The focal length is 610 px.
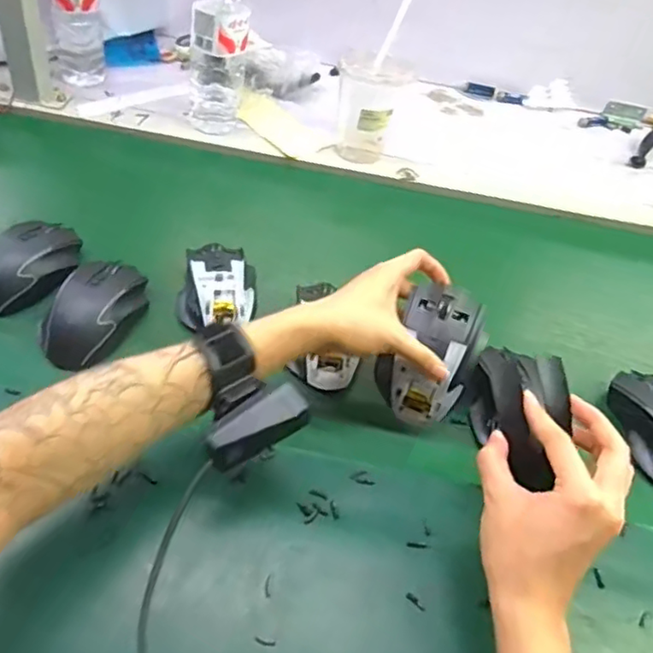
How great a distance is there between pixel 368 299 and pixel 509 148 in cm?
51.6

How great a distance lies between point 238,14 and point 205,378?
19.34 inches

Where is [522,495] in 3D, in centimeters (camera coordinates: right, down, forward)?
(12.1, 10.3, 40.6)

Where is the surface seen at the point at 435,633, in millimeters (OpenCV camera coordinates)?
(69, 197, 427)

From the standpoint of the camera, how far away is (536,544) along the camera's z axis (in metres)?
0.387

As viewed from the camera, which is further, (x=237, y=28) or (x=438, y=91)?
(x=438, y=91)

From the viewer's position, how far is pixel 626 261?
87.6 cm

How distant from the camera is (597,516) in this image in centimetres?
38.6

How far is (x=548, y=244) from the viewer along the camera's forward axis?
0.902 m

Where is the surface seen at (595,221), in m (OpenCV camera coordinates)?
(0.343, -0.139, 0.805)

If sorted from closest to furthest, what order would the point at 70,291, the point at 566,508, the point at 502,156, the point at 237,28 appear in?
1. the point at 566,508
2. the point at 70,291
3. the point at 237,28
4. the point at 502,156

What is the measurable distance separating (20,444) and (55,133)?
0.556m

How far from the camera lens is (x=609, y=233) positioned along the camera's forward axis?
0.872 meters

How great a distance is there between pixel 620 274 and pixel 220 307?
0.604 metres

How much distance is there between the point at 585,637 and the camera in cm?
45.0

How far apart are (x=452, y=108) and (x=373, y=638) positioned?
0.746m

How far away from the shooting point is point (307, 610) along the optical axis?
1.378 feet

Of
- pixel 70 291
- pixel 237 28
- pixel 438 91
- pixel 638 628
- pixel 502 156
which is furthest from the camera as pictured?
pixel 438 91

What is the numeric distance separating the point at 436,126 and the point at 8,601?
75.5cm

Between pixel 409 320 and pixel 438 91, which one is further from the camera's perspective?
pixel 438 91

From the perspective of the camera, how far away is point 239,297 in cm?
56.5

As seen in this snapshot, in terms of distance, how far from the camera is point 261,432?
0.400m

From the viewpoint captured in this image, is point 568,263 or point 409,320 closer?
point 409,320
